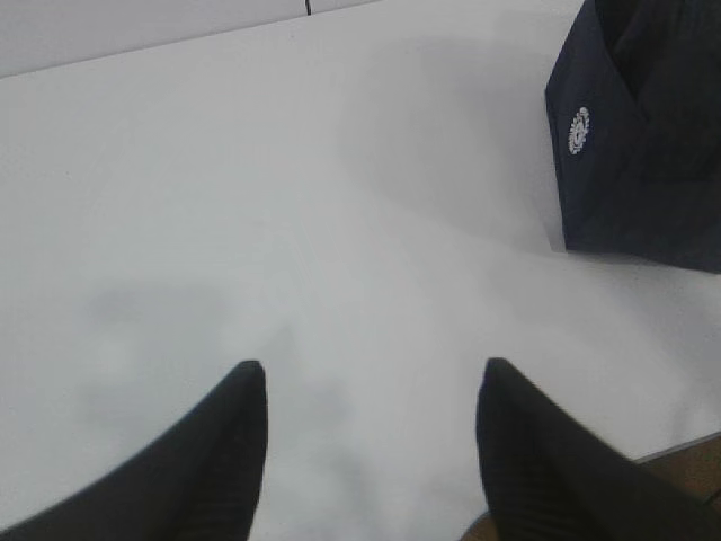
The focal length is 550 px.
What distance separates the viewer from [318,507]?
352mm

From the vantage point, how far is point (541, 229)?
0.47 m

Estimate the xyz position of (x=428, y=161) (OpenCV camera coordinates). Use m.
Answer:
(0.066, -0.086, 0.528)

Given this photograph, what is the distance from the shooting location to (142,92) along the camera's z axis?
62.6cm

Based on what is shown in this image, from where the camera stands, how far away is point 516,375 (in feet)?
0.34

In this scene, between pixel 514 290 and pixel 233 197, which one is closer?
pixel 514 290

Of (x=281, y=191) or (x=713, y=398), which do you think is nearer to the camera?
(x=713, y=398)

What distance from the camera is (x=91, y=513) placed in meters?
0.07

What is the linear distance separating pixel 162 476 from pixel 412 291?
37.4 cm

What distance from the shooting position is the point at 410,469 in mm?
362

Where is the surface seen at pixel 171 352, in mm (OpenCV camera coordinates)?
(-144, 77, 426)

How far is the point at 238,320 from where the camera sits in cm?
43.9

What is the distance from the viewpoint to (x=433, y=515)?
34.4 centimetres

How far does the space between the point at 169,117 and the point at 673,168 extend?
0.48 metres

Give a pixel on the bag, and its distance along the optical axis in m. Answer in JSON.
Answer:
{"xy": [648, 135], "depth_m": 0.342}

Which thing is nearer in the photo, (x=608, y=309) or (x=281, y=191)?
(x=608, y=309)

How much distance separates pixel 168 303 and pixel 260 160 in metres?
0.17

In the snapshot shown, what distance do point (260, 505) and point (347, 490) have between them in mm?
56
